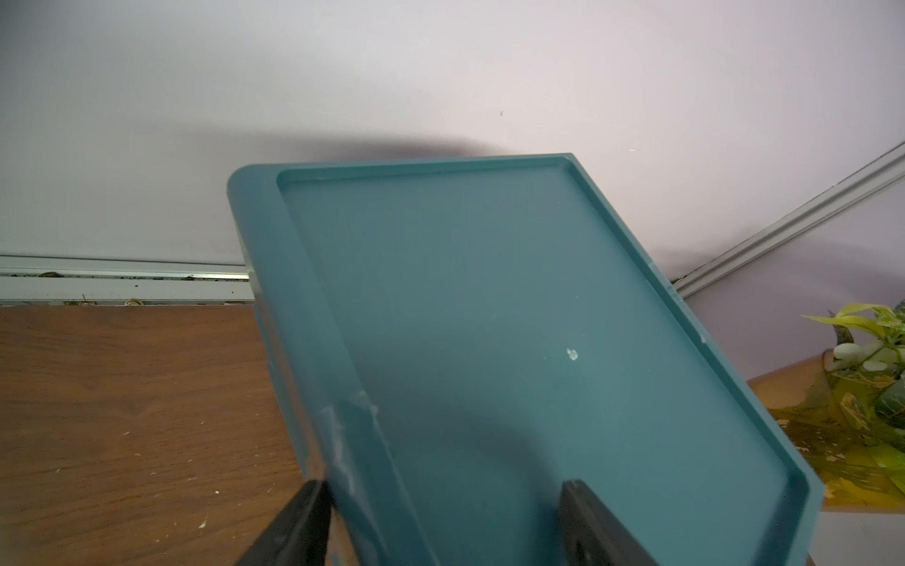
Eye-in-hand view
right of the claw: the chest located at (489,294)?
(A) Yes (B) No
A
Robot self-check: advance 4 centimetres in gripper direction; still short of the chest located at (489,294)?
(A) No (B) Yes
B
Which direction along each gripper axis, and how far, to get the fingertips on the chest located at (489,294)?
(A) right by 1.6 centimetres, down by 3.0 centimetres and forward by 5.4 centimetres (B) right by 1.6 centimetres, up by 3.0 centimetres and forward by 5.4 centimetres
B
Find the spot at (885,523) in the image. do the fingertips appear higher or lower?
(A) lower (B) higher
B
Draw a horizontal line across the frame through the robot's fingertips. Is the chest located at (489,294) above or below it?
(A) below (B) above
B
